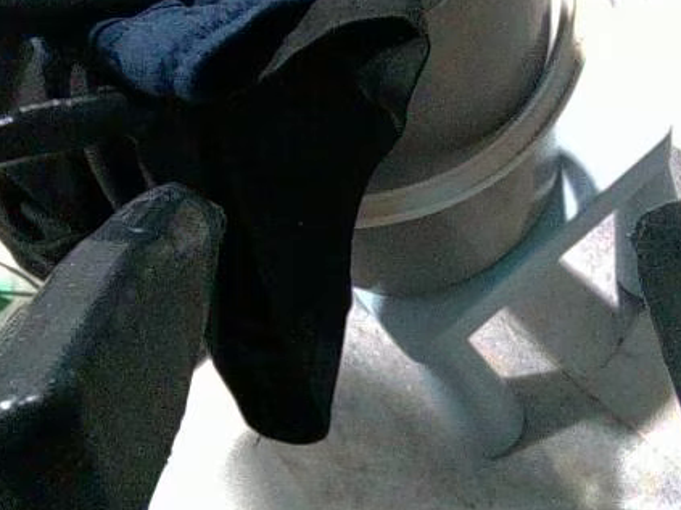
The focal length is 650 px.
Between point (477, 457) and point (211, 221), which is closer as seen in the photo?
point (211, 221)

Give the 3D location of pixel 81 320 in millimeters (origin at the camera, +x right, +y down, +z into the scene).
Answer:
(-26, 6, 67)

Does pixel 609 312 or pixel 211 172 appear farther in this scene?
pixel 609 312

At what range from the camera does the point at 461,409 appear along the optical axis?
1.980 ft

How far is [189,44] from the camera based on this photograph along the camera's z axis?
0.671 ft

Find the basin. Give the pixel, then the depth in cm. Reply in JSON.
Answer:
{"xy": [501, 134], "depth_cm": 34.5}

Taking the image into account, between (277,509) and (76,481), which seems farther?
(277,509)

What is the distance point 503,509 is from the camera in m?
0.661

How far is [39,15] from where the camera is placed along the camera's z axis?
0.748ft

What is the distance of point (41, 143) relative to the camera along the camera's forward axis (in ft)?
0.709

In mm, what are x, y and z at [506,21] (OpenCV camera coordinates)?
(76, -107, 291)

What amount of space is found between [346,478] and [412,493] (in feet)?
0.258

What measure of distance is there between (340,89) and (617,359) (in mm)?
551

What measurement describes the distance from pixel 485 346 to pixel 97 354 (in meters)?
0.698

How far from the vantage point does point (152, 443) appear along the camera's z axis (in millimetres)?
79

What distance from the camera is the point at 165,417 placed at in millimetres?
83

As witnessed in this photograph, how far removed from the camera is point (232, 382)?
302 mm

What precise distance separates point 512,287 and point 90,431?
1.521 ft
